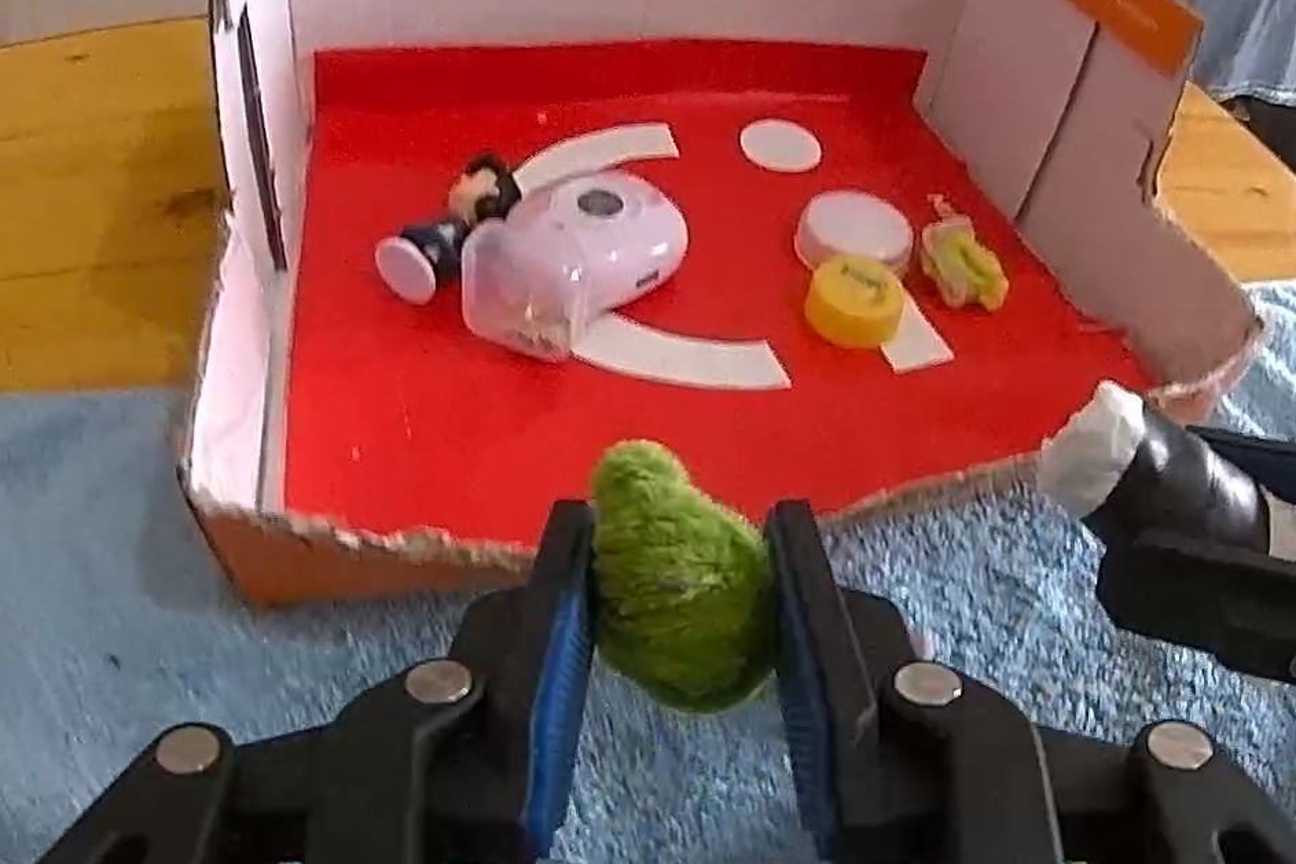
the fuzzy green toy - width (m) = 0.023
straight-line distance the white disc @ (x=856, y=231) to the red-floored cardboard box @ (x=432, y=444) (m) = 0.154
front-most of the yellow disc @ (x=856, y=305), the fuzzy green toy = fuzzy green toy
the white disc @ (x=856, y=231) depth (from camera) (m) = 0.276
